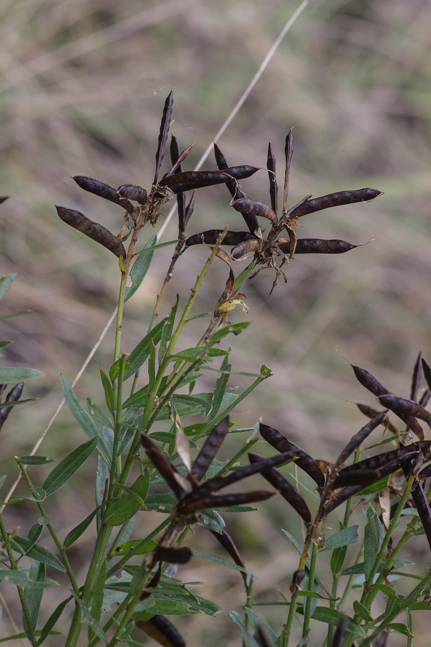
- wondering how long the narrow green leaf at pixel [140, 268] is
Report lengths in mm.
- Estimated 19 mm.
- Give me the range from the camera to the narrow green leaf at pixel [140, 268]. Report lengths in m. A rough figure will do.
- It's 0.21 m away.
